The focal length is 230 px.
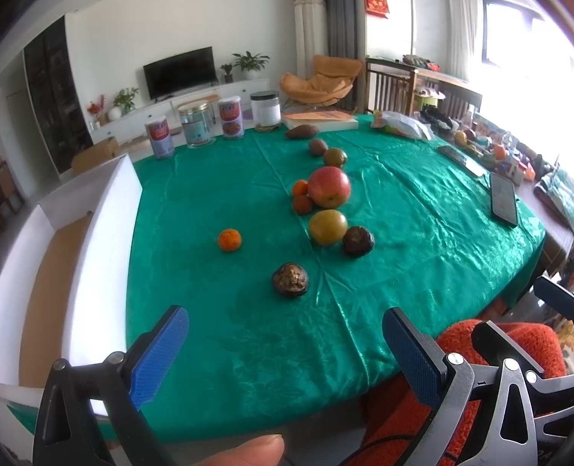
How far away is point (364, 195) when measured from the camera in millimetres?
395

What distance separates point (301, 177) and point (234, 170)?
0.480 ft

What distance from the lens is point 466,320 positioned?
0.195 m

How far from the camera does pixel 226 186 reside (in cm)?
43.7

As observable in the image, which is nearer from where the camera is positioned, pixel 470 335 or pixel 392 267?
pixel 470 335

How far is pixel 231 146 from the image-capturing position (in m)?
0.581

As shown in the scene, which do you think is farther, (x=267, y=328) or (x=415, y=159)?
(x=415, y=159)

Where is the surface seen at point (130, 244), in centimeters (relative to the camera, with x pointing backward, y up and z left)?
(-32.8, -1.7, 26.3)

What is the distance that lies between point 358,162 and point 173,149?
499mm

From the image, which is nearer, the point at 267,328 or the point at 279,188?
the point at 267,328

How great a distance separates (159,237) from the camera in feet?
1.132

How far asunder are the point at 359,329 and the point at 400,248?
0.140 metres

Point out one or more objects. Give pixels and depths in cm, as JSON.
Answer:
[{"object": "red apple", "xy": [329, 186], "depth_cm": 33.0}, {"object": "open white box", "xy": [98, 233], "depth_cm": 22.9}, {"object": "book", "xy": [319, 121], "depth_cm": 61.2}, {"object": "green tablecloth", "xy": [420, 225], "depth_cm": 33.3}, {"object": "yellow-green fruit", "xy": [328, 227], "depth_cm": 28.8}]

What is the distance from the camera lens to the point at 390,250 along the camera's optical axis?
301 millimetres

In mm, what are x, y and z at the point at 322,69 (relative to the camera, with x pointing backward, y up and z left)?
(-2069, 1781, -391)

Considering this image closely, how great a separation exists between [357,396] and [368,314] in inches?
3.68

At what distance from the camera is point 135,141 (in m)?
2.182

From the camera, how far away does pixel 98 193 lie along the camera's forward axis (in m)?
0.388
